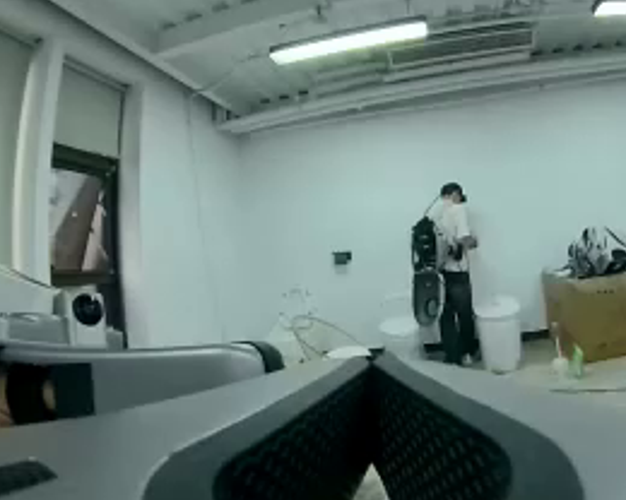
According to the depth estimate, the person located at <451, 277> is 295cm from the camera.
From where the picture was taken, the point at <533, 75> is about 267cm away.
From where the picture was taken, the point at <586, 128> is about 285cm away.
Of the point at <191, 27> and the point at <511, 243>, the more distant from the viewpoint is the point at <511, 243>.
